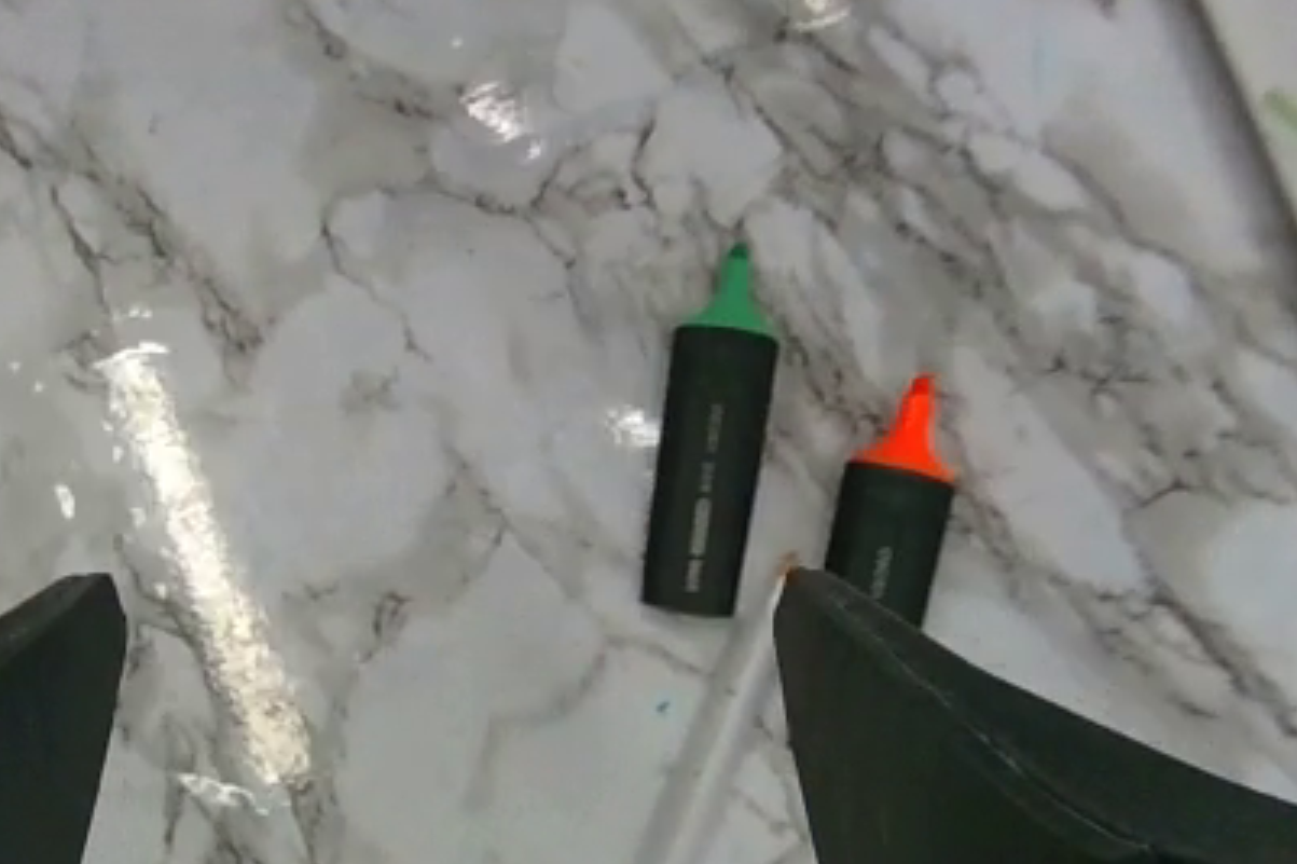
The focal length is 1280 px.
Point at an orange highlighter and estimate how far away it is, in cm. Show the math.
Pixel: (894, 503)
Endpoints: (841, 479), (948, 506)
Size in pixels = sqrt((948 - 841)**2 + (506 - 479)**2) = 110 px
True size ~ 2.6 cm
Distance = focal length * true size / size in pixels = 1280 * 2.6 / 110 = 30.3 cm
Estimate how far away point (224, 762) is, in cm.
32.9
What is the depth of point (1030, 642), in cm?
31.3
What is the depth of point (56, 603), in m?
0.13
